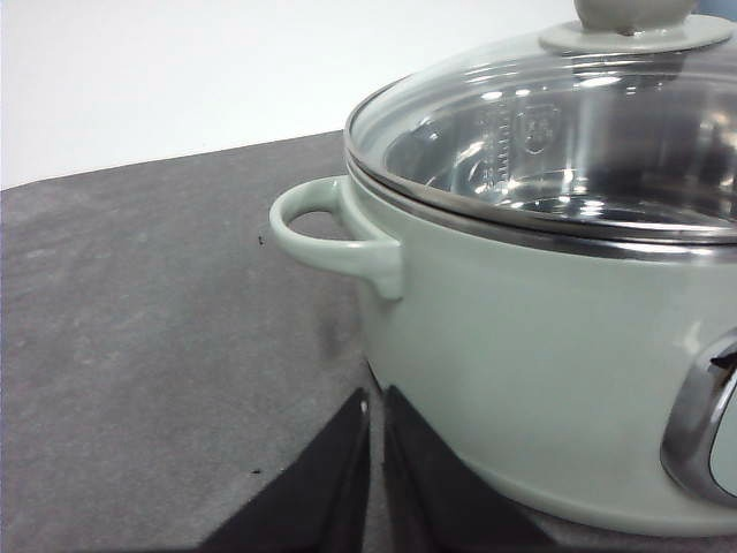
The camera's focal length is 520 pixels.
Ranking the spot at pixel column 190, row 333 and the spot at pixel column 510, row 311 by depth, the farther comes out as the spot at pixel column 190, row 333.
The z-distance from the camera to the spot at pixel column 127, row 353 is 14 inches.
From the viewpoint of this photo, the spot at pixel column 476, row 383 is 7 inches away.
Along the camera's viewing axis, the spot at pixel column 238, row 342 is 14 inches out.
Looking at the spot at pixel column 359, row 507 and the spot at pixel column 139, row 444, what sits nearer the lens is the spot at pixel column 359, row 507.
A straight line from the spot at pixel column 510, row 311 to the spot at pixel column 238, row 342 would be 9 inches long.
The direct distance between the spot at pixel column 359, row 507 and the spot at pixel column 190, row 333 works out to 12 inches.
